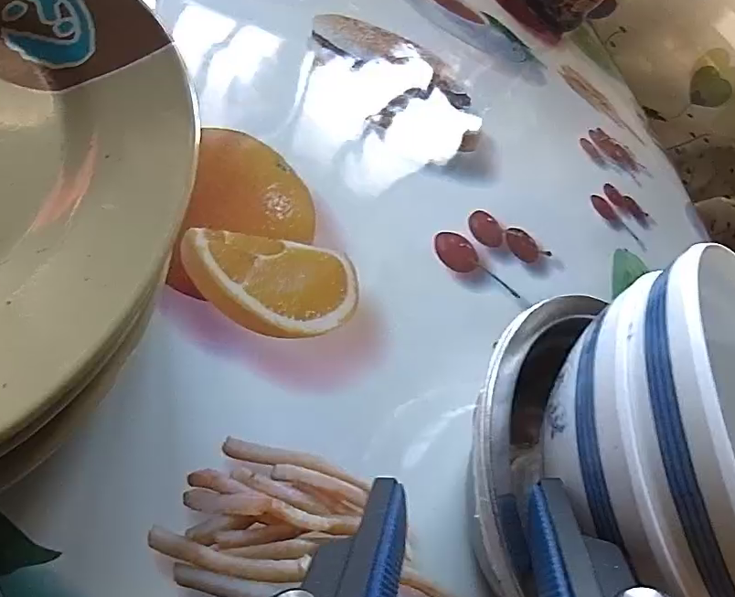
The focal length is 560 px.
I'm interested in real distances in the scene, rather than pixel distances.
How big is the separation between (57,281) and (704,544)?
0.130 m

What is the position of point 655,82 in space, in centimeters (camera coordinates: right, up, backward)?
(31.9, 25.8, -55.2)

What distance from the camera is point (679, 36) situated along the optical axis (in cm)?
51.6

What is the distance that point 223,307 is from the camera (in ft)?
0.485

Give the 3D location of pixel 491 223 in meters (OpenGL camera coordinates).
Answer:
(0.051, 0.032, -0.231)

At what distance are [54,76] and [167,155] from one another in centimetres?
4.4

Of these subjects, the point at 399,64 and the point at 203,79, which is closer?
the point at 203,79

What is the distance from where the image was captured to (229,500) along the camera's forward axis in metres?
0.123

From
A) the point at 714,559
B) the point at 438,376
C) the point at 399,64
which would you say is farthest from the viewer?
the point at 399,64

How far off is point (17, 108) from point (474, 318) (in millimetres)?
161

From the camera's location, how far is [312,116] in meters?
0.204

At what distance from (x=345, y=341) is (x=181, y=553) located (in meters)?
0.077

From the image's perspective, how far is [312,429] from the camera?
14.4 cm

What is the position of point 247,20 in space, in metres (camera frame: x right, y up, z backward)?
(-0.054, 0.117, -0.213)

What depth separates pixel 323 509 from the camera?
0.134m

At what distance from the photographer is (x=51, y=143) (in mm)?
114

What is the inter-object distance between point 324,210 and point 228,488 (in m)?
0.096

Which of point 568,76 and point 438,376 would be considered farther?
point 568,76

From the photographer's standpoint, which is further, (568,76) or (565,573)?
(568,76)

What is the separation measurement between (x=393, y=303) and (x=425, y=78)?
14.0cm

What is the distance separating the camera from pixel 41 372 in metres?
0.087

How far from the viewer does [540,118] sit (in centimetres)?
31.5

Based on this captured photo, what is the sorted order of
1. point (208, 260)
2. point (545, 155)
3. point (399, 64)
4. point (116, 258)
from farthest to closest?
1. point (545, 155)
2. point (399, 64)
3. point (208, 260)
4. point (116, 258)
